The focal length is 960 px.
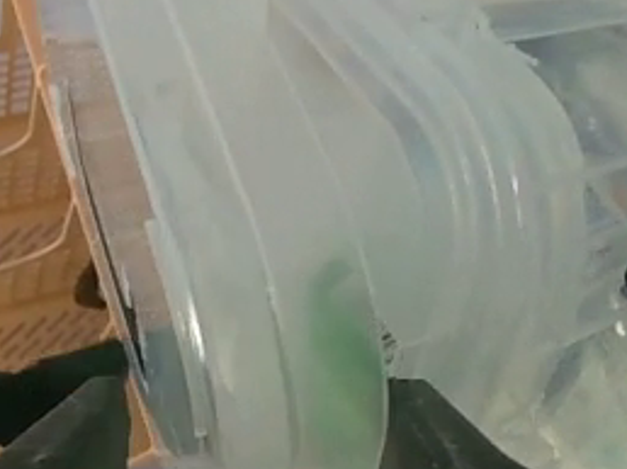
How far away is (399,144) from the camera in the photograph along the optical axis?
144mm

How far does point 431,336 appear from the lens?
149mm

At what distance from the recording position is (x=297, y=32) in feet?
0.517

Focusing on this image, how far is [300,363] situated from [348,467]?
0.072ft

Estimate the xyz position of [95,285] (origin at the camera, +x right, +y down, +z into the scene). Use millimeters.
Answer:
(-170, 40, 746)

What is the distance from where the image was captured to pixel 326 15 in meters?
0.157

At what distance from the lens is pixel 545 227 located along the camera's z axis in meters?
0.135

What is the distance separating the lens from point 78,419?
11.9cm

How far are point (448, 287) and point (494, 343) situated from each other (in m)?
0.011

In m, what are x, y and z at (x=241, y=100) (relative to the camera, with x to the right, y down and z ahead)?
(-0.012, -0.021, 0.154)

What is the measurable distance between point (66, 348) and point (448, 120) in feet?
2.279

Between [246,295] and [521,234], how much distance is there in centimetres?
4.1

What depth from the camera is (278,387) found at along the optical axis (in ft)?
0.481

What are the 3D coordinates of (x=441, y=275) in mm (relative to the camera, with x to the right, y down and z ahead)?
(19, 6, 145)

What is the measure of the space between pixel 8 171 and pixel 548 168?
2.140ft

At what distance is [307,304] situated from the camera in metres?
0.144

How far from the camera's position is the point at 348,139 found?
0.149 metres

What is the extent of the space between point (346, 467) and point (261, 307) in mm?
32
